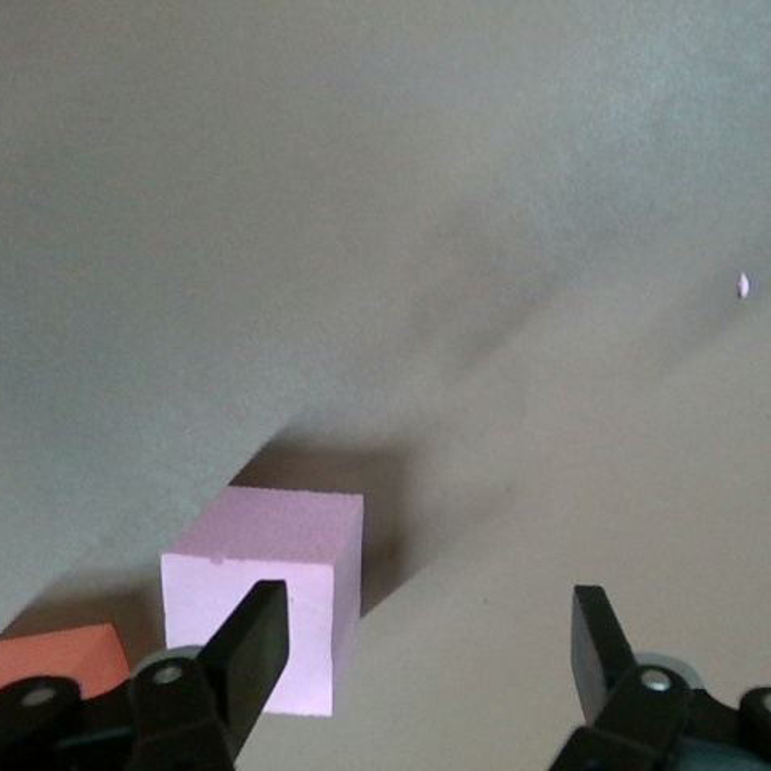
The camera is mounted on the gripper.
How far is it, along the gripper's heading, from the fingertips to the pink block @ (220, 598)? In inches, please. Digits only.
1.9
